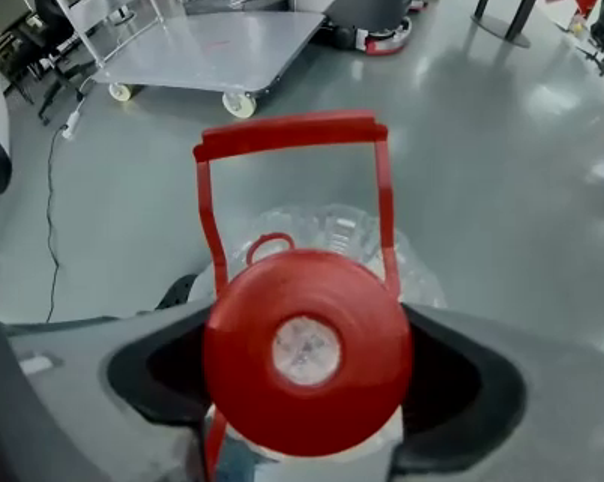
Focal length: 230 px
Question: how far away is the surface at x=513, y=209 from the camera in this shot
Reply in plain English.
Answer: The surface at x=513, y=209 has a depth from the camera of 58.3 centimetres.

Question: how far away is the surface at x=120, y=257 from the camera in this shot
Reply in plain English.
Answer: The surface at x=120, y=257 has a depth from the camera of 65.3 centimetres.

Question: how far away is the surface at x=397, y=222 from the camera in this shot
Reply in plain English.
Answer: The surface at x=397, y=222 has a depth from the camera of 61.3 centimetres.

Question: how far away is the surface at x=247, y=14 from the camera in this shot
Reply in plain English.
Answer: The surface at x=247, y=14 has a depth from the camera of 76.6 centimetres.

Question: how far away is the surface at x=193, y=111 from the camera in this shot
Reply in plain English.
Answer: The surface at x=193, y=111 has a depth from the camera of 80.5 centimetres.

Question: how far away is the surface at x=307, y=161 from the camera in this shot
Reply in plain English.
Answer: The surface at x=307, y=161 has a depth from the camera of 68.5 centimetres.

